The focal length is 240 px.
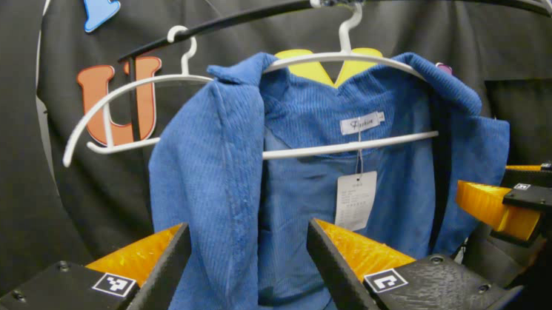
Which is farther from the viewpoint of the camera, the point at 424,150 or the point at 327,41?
the point at 327,41

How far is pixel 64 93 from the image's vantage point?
0.502 m

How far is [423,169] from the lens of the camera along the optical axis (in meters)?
0.237

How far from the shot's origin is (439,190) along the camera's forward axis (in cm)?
24.3

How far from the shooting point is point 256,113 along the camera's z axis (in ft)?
0.512

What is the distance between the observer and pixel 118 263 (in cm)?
8.0

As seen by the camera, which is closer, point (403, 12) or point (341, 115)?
point (341, 115)

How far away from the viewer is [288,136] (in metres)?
0.218

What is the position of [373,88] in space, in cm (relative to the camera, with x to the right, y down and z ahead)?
(10.6, -7.6, 22.9)

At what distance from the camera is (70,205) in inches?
23.57

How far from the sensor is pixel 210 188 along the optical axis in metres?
0.153

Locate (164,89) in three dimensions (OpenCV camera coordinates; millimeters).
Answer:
(-304, -200, 575)

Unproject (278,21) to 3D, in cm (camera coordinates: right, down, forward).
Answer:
(1.8, -42.0, 56.7)

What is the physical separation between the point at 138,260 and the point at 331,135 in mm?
192

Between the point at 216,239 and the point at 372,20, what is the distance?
30.28 inches

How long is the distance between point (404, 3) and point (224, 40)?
62.7cm

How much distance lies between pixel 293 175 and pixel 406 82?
16.5cm

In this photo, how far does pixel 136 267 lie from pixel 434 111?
0.299 m

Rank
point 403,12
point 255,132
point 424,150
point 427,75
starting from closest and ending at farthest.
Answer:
point 255,132
point 427,75
point 424,150
point 403,12

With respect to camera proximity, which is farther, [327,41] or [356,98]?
[327,41]

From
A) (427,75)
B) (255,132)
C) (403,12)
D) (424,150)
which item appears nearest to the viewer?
(255,132)

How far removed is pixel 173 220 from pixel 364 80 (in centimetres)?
23.8

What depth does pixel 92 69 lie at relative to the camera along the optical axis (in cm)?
51.1
